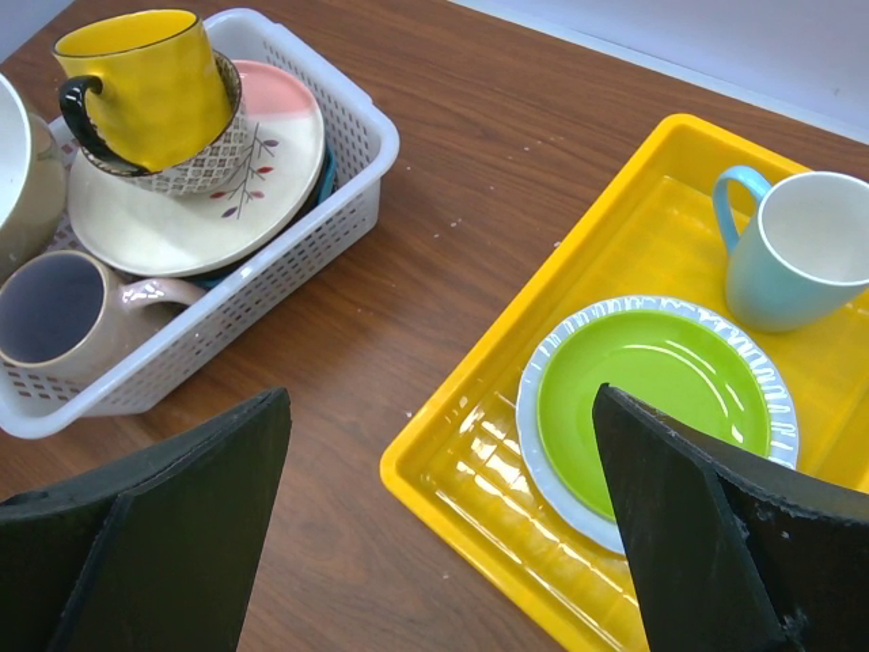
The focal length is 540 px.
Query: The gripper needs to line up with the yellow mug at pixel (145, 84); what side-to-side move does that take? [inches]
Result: left 6.9 in
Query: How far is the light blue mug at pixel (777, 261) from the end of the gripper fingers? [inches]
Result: 10.9 in
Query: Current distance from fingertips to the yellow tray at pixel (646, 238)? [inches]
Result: 14.3 in
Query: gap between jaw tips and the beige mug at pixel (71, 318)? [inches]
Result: 13.2 in
